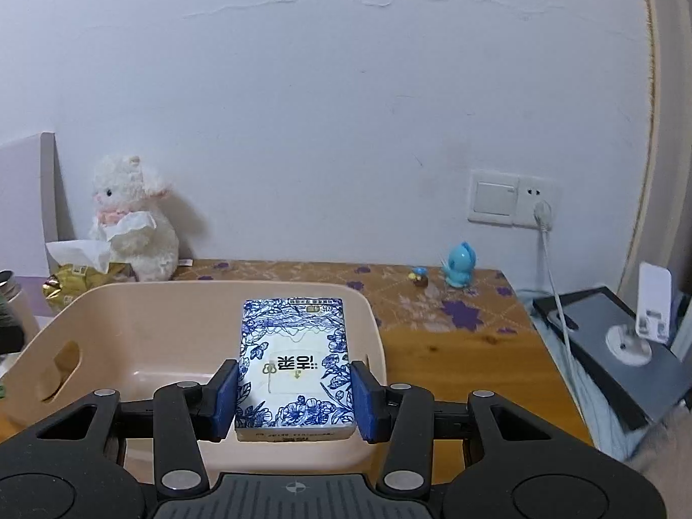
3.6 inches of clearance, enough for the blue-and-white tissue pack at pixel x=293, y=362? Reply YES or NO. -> YES
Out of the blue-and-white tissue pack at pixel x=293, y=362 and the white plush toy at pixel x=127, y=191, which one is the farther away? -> The white plush toy
